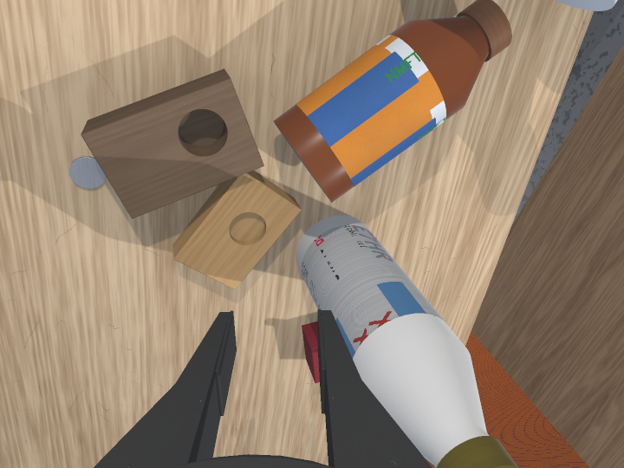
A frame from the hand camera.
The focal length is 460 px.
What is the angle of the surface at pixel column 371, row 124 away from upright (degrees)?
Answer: 74°
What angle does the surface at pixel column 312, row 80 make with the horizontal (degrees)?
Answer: 0°
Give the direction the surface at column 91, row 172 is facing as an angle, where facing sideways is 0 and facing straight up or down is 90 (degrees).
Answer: 90°
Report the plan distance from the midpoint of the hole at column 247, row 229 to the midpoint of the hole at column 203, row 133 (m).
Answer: 0.066 m
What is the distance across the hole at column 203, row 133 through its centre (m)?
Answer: 0.025 m
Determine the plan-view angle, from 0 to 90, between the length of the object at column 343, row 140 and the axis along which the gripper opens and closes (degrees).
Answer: 32°
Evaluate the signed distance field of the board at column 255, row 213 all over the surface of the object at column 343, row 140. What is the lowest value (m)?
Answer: 0.018 m
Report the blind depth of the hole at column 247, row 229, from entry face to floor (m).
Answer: 0.005 m
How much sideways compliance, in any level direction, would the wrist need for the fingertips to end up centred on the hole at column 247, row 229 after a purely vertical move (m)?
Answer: 0.021 m
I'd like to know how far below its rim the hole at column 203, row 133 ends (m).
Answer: 0.018 m
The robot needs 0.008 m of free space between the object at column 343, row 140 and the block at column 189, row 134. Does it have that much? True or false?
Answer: true
